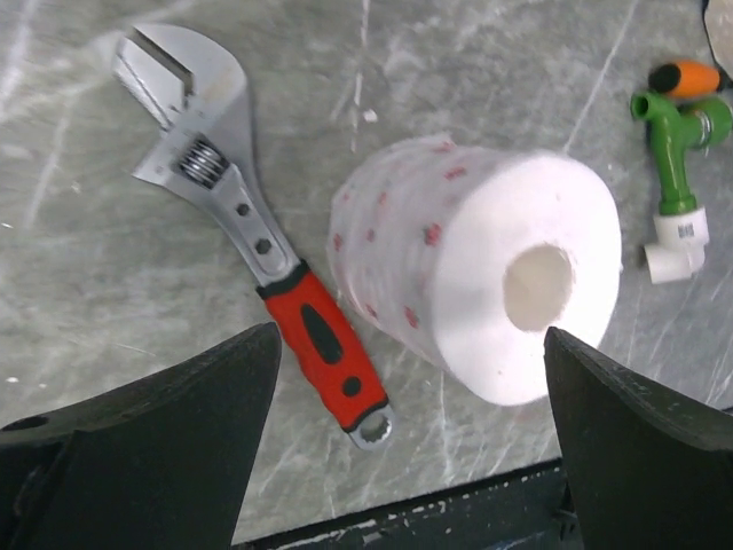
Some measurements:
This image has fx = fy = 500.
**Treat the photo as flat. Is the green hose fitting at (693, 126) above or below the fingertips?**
The green hose fitting at (693, 126) appears above the fingertips in the photo.

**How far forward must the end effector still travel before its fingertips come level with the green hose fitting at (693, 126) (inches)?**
About 9.8 inches along the axis.

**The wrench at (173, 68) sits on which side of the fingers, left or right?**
Left, as far as I can tell.

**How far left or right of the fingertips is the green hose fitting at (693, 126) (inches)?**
Should be 8.1 inches right.

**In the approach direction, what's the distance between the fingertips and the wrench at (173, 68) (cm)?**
About 11.7 centimetres, forward only.

